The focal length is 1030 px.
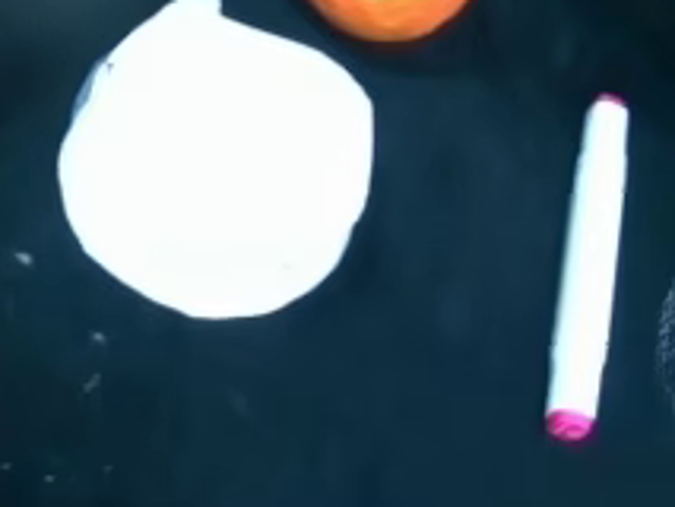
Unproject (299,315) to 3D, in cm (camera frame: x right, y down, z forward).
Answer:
(-1.4, 2.1, 35.2)

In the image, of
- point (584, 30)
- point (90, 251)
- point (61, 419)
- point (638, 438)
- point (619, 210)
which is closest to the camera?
point (61, 419)

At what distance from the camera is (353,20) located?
1.338 feet

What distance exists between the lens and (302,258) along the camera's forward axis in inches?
13.58

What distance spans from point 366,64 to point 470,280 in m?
0.10

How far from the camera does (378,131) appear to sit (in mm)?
407

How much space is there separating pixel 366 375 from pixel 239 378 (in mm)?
45

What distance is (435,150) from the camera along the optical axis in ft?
1.35

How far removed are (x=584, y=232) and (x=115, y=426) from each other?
0.638 feet

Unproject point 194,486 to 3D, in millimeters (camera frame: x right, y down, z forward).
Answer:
(-44, 72, 308)

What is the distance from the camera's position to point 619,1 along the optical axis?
49.1 cm

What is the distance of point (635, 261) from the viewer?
0.41 metres

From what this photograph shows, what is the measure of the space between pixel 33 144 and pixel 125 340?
0.08 metres

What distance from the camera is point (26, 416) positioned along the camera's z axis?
0.30 meters

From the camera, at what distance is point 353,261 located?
1.219 feet

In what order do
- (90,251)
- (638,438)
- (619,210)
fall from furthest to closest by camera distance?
(619,210) > (638,438) > (90,251)

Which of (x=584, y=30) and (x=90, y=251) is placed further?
(x=584, y=30)

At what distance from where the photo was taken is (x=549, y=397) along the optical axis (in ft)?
1.21

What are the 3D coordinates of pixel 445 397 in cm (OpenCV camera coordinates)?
(3.6, 5.0, 35.5)

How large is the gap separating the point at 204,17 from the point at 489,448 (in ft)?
0.57

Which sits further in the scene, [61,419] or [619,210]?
[619,210]

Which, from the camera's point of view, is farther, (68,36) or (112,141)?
(68,36)
